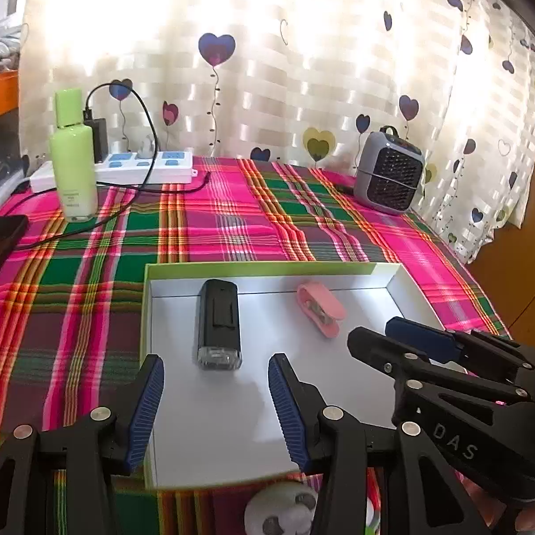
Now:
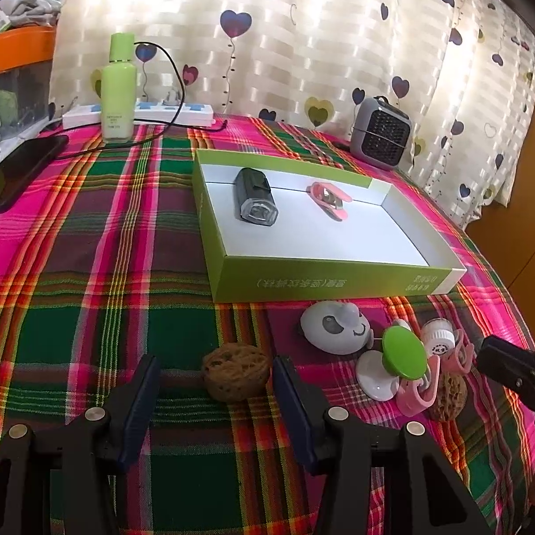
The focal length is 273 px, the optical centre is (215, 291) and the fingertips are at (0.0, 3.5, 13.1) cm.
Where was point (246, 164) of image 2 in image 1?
[212, 274]
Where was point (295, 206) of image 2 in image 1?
[274, 320]
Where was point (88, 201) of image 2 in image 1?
[37, 330]
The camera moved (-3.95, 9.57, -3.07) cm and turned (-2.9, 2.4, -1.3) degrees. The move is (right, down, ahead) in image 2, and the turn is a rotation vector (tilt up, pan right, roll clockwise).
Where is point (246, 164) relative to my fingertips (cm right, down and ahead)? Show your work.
In image 1: (212, 274)
Lens distortion: too large to triangulate
Estimated depth ≈ 23.5 cm
Right of the camera ≈ 2.9 cm
Down from the camera ≈ -11.9 cm
From the fingertips = (right, down, depth) - fingertips = (2.9, -11.9, 23.5) - (0.0, 3.5, 13.1) = (2.9, -15.4, 10.4) cm
Between the fingers? no
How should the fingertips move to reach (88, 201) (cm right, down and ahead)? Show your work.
In image 1: (37, 330)
Lens distortion: too large to triangulate
Estimated depth ≈ 20.8 cm
Right of the camera ≈ -10.9 cm
Down from the camera ≈ -7.8 cm
From the fingertips = (right, down, depth) - fingertips = (-10.9, -7.8, 20.8) - (0.0, 3.5, 13.1) = (-10.9, -11.3, 7.7) cm
Between the fingers? no
